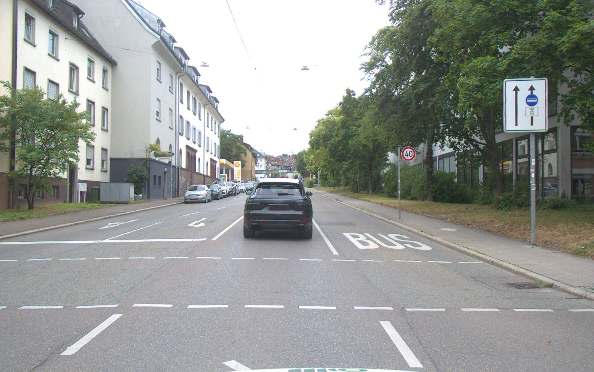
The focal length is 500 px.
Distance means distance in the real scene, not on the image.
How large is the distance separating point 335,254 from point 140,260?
4.23 m

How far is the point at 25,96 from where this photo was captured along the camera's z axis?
22.8m

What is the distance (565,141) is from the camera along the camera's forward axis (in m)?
22.8

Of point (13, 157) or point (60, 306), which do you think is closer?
point (60, 306)

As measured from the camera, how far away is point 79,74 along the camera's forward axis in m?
32.4

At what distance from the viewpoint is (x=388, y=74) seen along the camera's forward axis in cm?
2598

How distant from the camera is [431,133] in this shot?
23.5 m

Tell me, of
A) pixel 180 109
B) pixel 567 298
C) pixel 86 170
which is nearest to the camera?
pixel 567 298

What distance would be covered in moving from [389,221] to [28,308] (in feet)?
53.4

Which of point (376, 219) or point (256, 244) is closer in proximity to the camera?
point (256, 244)

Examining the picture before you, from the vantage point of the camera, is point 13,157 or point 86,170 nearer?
point 13,157

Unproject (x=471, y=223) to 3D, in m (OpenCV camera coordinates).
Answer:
(6.01, 1.38, 17.71)

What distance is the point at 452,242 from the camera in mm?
13236

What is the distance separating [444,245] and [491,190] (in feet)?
42.1

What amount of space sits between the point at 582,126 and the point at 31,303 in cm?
1302

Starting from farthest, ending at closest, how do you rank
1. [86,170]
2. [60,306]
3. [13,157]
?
[86,170], [13,157], [60,306]

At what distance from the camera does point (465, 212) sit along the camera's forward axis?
826 inches

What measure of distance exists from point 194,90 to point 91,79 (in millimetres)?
20542

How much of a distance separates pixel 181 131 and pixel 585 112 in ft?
140

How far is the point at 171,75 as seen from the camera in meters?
45.6

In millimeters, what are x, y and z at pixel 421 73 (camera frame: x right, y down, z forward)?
(6098, -5294, 25405)

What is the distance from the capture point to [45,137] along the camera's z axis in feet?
75.0

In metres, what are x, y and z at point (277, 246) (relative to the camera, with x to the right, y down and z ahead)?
(-0.64, 1.55, 12.81)
